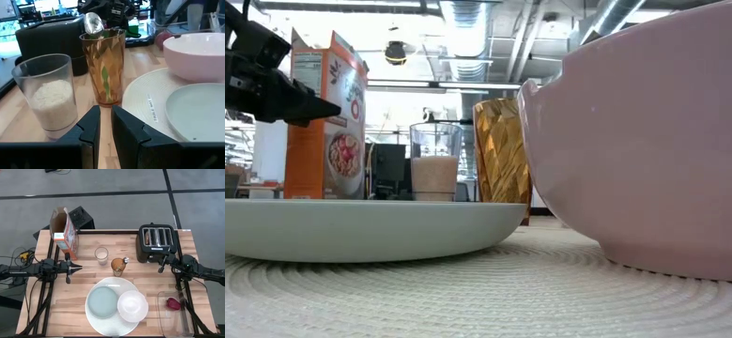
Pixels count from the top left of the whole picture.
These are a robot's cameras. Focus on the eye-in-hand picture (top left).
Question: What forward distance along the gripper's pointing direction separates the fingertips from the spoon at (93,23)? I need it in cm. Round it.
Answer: ~25 cm

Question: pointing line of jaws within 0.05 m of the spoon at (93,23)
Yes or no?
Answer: No

